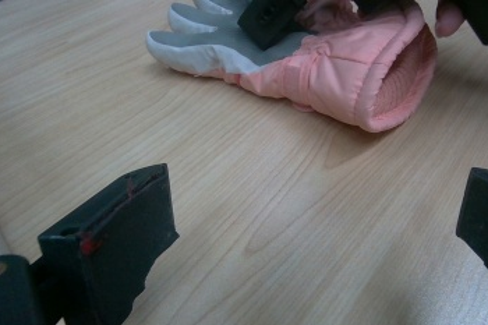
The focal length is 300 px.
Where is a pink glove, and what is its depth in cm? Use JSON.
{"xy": [352, 73], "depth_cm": 15.1}
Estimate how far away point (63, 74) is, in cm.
24.3
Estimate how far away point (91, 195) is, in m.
0.159
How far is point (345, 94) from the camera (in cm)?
15.2
